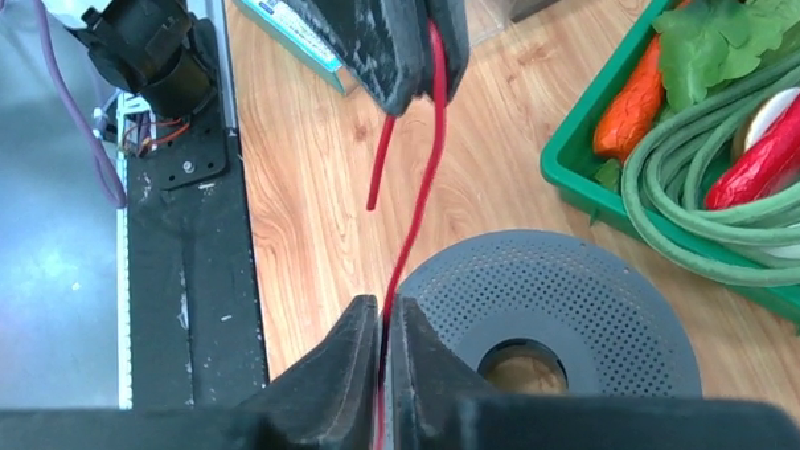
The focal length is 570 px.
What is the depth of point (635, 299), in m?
0.34
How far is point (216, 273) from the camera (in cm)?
49.5
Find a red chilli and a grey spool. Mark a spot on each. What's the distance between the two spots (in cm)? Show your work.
Red chilli: pixel (775, 156), depth ≈ 34.9 cm
Grey spool: pixel (519, 286), depth ≈ 36.4 cm
Difference across the image ≈ 17.6 cm
Depth difference = 36.4 - 34.9 = 1.5 cm
Straight-line distance = √(difference across the image² + depth difference²) = √(17.6² + 1.5²) = 17.7 cm
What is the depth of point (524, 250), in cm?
37.1
